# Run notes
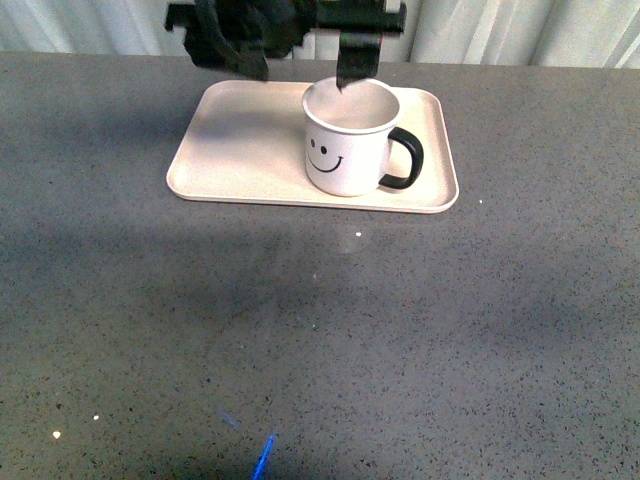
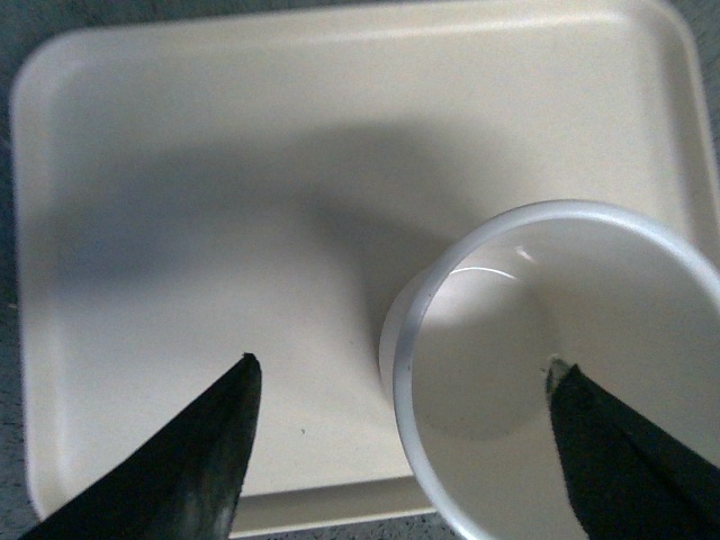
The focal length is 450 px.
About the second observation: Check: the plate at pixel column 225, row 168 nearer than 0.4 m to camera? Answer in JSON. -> {"value": true}
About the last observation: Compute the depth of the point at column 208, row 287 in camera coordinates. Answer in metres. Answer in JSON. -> {"value_m": 0.184}
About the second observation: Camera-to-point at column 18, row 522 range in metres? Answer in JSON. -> {"value_m": 0.168}
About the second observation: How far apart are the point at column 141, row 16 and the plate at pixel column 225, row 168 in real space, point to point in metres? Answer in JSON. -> {"value_m": 0.079}
